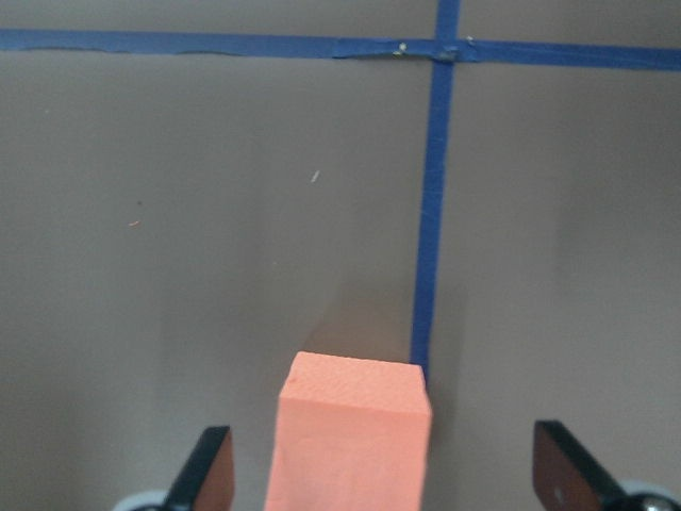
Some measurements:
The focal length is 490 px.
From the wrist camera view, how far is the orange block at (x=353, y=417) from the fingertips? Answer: Approximately 1.5 centimeters.
